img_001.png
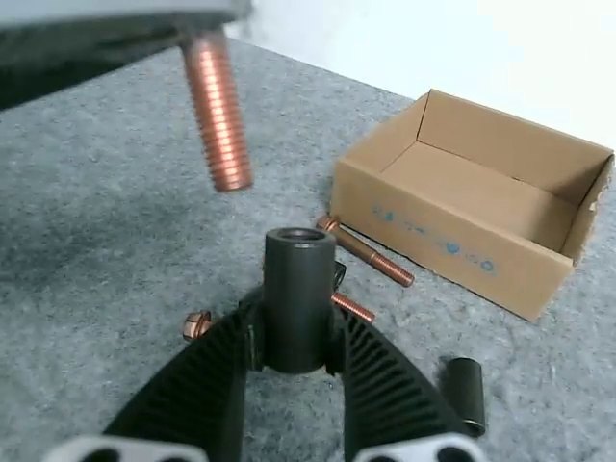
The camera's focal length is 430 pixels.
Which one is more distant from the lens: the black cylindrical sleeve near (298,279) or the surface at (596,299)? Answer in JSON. {"value": "surface at (596,299)"}
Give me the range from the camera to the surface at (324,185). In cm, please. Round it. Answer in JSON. {"value_cm": 35}
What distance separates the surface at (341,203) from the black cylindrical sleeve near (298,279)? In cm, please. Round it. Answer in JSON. {"value_cm": 19}
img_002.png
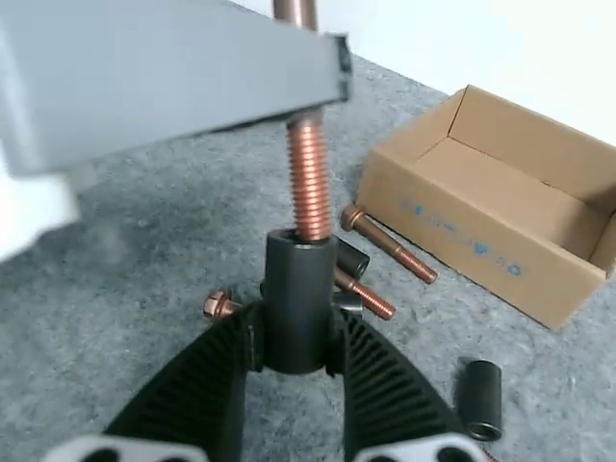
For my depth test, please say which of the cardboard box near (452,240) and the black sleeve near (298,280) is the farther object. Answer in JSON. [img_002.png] {"value": "cardboard box"}
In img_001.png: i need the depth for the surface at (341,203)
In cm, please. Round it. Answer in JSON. {"value_cm": 30}
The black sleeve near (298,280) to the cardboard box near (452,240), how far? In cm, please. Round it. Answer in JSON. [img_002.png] {"value_cm": 18}
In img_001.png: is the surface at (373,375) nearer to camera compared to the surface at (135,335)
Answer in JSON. {"value": true}
